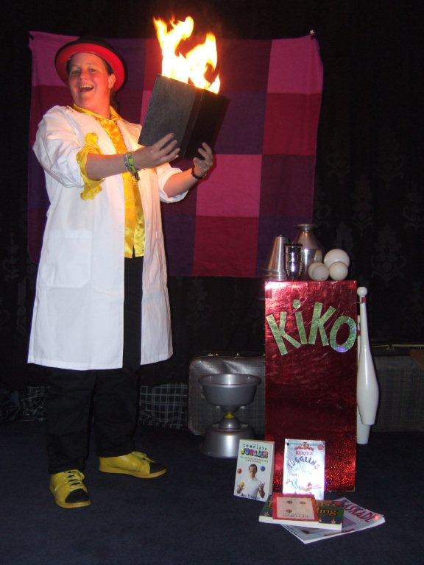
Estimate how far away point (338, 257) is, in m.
2.20
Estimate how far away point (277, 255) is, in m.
2.62
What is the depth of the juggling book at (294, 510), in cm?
177.6
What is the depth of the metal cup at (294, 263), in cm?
211.3
